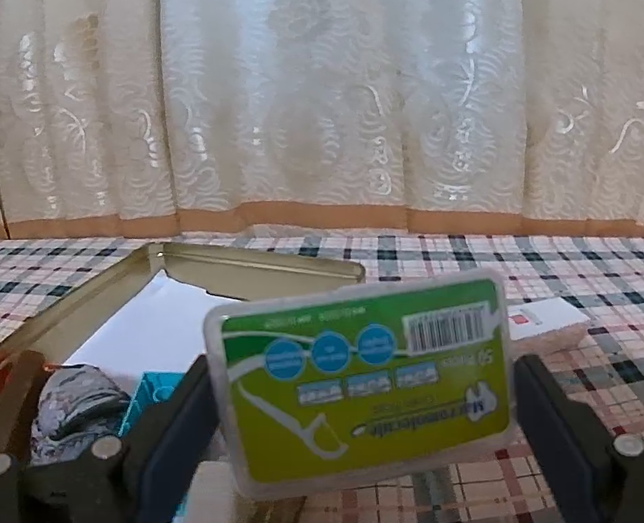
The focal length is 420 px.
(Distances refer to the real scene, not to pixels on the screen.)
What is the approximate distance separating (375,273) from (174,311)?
0.634 ft

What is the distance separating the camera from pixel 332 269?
317 mm

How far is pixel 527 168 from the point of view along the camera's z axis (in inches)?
18.27

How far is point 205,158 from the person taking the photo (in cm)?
46.9

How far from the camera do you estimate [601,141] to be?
1.406 ft

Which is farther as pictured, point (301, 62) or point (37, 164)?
point (37, 164)

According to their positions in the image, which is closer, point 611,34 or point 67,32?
point 611,34

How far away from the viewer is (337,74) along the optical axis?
426 millimetres

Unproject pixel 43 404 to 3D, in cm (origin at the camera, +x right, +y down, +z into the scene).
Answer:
(-13.8, 7.0, 16.4)

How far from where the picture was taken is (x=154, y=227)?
512 millimetres

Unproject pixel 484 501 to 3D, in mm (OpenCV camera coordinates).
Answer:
(76, 119, 171)

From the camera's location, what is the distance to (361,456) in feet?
0.315

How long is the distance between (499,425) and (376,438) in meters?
0.034

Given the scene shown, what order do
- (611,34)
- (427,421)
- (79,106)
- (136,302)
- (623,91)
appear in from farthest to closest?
(79,106) > (623,91) > (611,34) > (136,302) > (427,421)

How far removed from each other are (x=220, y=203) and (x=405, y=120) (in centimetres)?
23.8

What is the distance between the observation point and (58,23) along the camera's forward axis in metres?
0.396

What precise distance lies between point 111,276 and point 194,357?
101 mm

